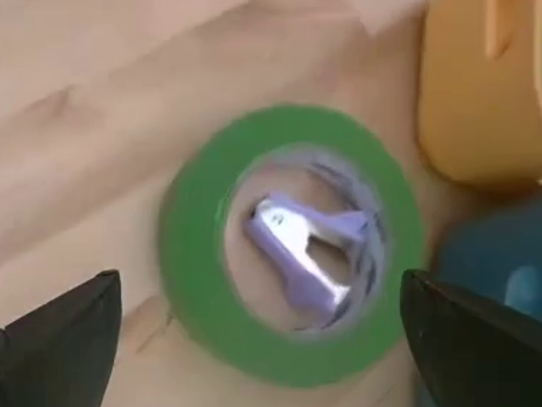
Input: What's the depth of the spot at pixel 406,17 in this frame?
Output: around 26.9 cm
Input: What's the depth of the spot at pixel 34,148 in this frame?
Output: around 17.0 cm
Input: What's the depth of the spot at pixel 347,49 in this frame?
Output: around 24.7 cm
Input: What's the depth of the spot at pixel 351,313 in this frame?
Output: around 19.9 cm
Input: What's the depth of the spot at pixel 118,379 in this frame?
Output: around 17.1 cm
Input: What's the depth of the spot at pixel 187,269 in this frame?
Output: around 16.6 cm
